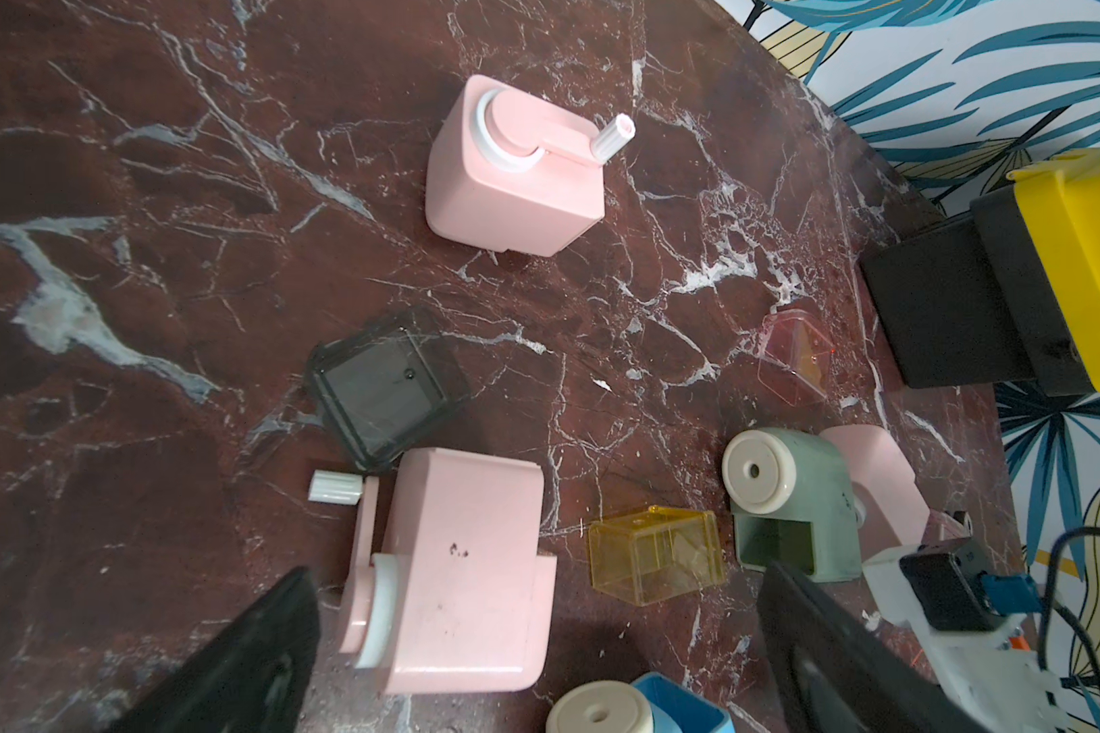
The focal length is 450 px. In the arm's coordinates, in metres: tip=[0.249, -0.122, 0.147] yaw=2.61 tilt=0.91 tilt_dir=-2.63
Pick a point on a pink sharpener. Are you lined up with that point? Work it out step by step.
Pink sharpener: pixel (455, 575)
Where the gripper would land, going straight down: (417, 534)
Error right in the picture ≈ 0.014 m
Error up in the picture ≈ -0.014 m
Picture right, in the arm's axes = (cos(yaw), sin(yaw)) = (cos(2.61), sin(2.61)) = (-0.862, 0.507)
Picture up, in the arm's axes = (-sin(yaw), cos(yaw)) = (-0.507, -0.862)
Move = error right × picture right + error up × picture up = 0.014 × (-0.862, 0.507) + (-0.014) × (-0.507, -0.862) = (-0.005, 0.019) m
Target = tip + move = (0.249, -0.122) + (-0.005, 0.019) = (0.244, -0.103) m
Length of the move = √((-0.005)² + 0.019²) = 0.01965 m
Lined up (within 0.02 m)? 0.01965 < 0.02, so yes
